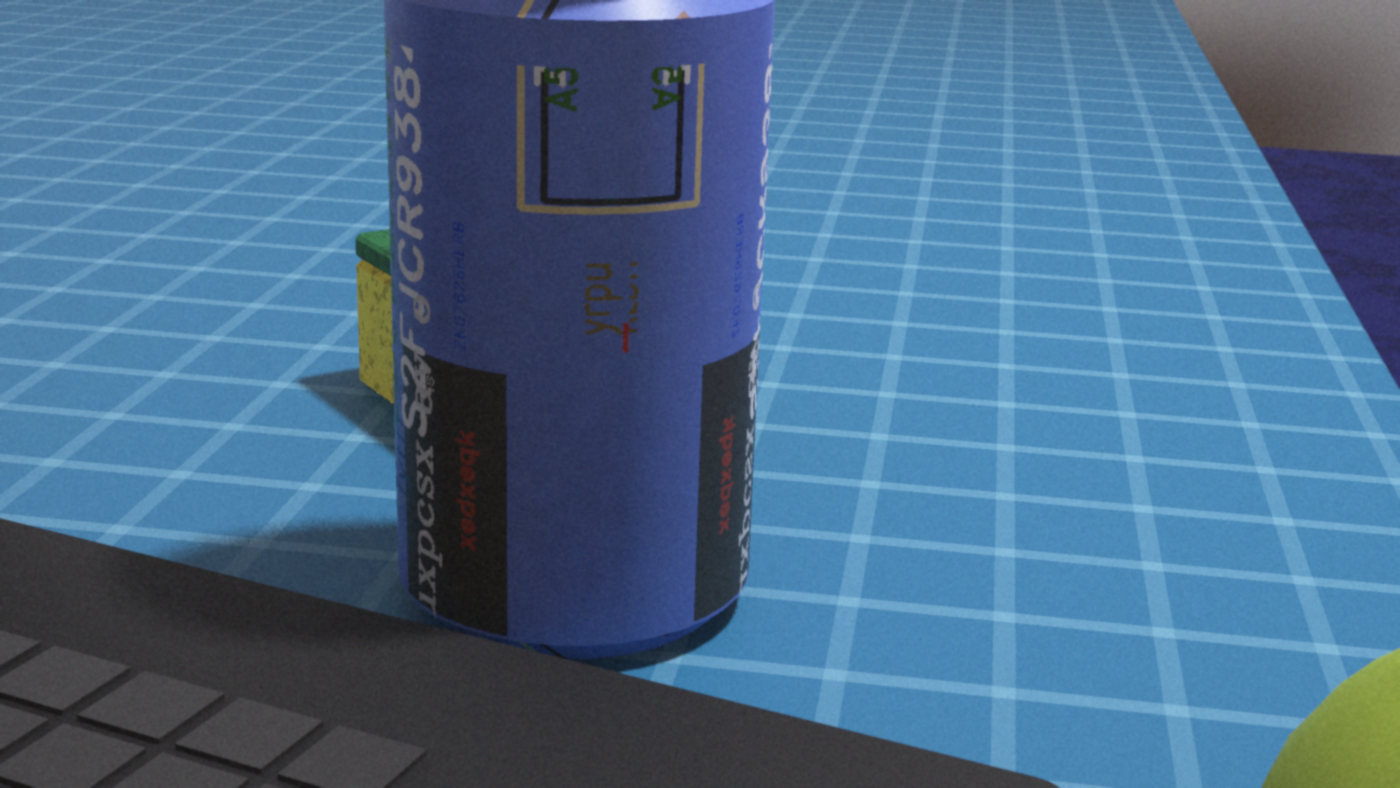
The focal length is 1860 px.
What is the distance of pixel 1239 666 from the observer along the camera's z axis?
34.7 cm

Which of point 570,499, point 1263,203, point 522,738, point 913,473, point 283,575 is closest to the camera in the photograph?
point 522,738

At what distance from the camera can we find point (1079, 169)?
0.732 m

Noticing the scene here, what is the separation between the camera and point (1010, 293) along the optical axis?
0.570 metres

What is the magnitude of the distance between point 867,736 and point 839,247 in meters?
0.334

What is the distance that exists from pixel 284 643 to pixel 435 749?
0.045 m

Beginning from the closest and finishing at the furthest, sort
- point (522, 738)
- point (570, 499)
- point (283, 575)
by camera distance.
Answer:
1. point (522, 738)
2. point (570, 499)
3. point (283, 575)

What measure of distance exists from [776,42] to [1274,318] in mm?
486

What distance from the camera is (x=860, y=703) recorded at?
330 mm

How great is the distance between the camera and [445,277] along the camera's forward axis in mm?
318

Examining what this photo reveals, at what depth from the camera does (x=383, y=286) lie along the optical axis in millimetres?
450

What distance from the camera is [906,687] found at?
336 mm

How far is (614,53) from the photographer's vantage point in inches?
11.74

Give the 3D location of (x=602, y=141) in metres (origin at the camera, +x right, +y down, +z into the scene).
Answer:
(-0.016, -0.041, 0.303)

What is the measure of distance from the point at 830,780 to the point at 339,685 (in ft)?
0.272

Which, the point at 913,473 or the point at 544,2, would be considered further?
the point at 913,473

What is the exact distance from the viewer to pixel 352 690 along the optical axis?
0.304m

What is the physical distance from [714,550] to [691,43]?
3.71 inches

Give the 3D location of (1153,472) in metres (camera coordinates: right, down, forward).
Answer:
(0.106, 0.018, 0.436)

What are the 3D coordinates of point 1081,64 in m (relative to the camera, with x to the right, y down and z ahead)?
(0.197, -0.170, 0.958)

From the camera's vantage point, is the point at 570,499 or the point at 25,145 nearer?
the point at 570,499

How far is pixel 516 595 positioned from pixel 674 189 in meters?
0.079

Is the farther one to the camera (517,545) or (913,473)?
(913,473)
